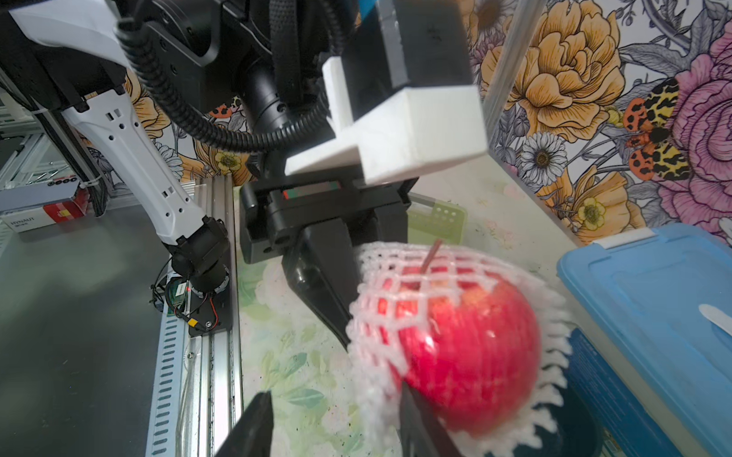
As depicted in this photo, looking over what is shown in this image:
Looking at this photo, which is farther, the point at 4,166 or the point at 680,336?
the point at 4,166

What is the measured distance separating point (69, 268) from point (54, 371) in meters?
0.203

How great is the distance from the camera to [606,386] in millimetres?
420

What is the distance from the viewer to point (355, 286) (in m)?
0.155

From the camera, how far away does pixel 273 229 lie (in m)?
0.151

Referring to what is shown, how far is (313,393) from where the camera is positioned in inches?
17.94

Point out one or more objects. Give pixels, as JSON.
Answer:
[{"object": "white foam net", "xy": [400, 284]}, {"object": "red apple", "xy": [476, 359]}]

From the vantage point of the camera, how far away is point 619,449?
422 millimetres

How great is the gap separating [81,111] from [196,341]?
0.348 m

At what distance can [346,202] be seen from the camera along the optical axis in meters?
0.165

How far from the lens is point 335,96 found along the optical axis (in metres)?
0.112

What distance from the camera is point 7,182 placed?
660mm

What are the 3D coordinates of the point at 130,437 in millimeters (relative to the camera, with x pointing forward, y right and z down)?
(397, -329, 273)

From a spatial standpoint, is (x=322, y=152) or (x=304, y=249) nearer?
(x=322, y=152)

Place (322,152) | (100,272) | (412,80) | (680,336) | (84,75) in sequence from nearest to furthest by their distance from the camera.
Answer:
(412,80)
(322,152)
(84,75)
(680,336)
(100,272)

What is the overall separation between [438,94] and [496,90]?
2.829 ft

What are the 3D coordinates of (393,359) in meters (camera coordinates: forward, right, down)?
(0.097, 0.008, 0.038)

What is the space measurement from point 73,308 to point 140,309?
0.404 ft
